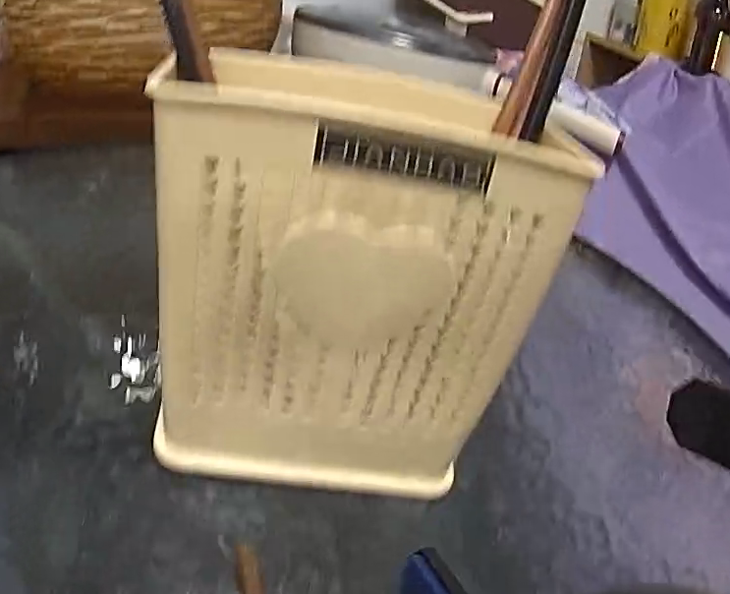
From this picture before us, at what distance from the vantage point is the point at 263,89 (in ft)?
0.73

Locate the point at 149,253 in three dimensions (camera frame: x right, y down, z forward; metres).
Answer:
(-0.141, -0.031, 0.382)

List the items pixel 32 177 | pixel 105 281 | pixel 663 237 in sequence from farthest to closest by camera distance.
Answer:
pixel 663 237 > pixel 32 177 > pixel 105 281

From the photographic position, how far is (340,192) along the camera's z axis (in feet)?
0.58

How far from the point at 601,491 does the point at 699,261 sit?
21.50 inches

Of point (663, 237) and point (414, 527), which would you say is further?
point (663, 237)

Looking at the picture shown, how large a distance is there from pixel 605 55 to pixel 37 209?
1.19 metres

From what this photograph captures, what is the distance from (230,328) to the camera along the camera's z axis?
0.663 feet

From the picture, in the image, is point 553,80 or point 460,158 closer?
point 460,158

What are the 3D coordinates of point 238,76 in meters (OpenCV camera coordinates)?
(-0.044, -0.086, 0.219)

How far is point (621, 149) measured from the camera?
74.6cm

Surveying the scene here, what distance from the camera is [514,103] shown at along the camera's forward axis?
229 millimetres

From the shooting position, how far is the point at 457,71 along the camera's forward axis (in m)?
0.72

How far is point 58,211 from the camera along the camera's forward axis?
0.41 meters

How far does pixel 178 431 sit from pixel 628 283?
46.2 cm

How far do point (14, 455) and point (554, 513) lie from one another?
252mm

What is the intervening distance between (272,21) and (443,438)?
0.68 m

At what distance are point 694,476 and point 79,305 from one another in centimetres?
38.8

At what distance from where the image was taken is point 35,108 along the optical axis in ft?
2.07

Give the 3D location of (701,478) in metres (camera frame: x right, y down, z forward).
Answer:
(0.219, 0.099, 0.326)

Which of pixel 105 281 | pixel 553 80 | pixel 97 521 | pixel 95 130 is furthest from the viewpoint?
pixel 95 130

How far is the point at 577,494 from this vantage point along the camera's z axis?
28.7cm
